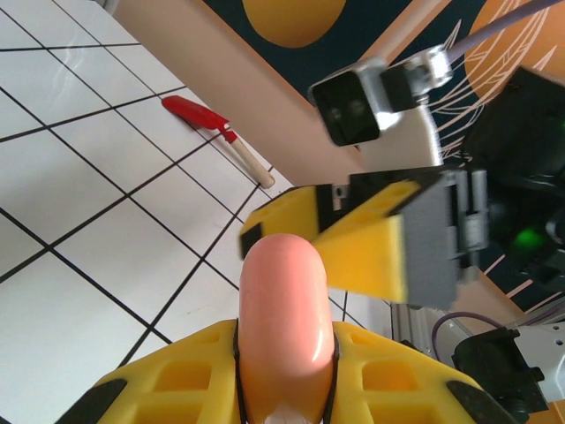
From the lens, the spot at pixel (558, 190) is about 8.7 in away.
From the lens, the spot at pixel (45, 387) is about 8.4 in away.
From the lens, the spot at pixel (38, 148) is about 12.5 in away.
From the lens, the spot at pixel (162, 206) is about 14.9 in away.
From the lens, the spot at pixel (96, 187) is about 13.2 in away.
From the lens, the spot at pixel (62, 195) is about 12.0 in away.
